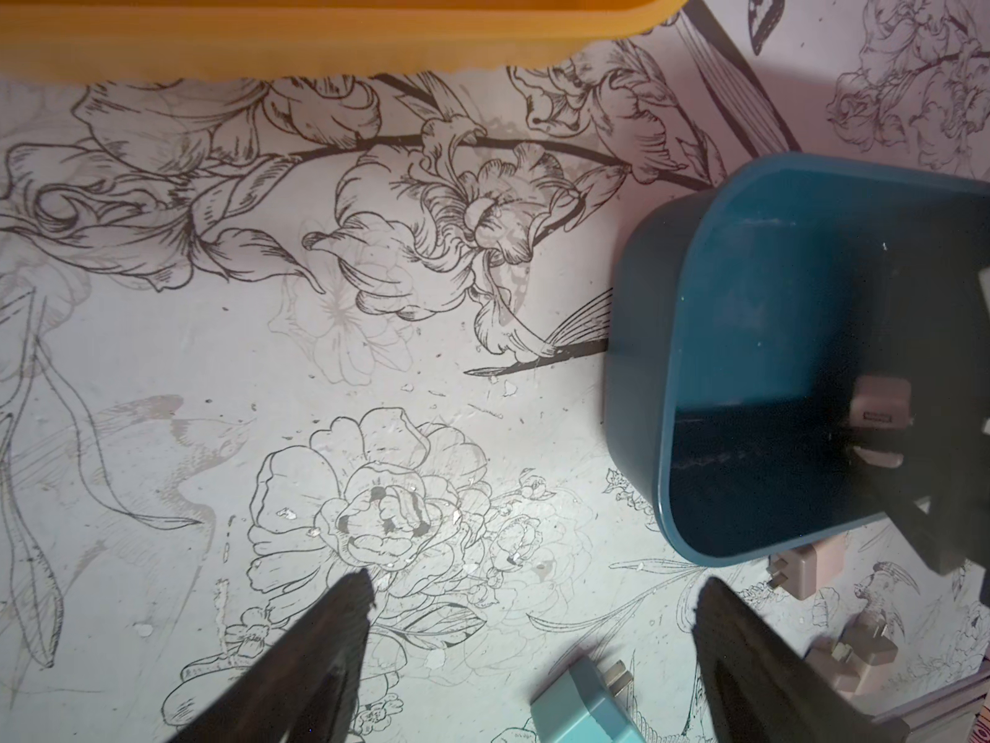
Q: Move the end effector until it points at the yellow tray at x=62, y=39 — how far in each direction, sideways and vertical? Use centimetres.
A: Left: 9.5 centimetres and up: 10.5 centimetres
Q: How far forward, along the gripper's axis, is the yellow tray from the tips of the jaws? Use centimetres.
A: 3.9 centimetres
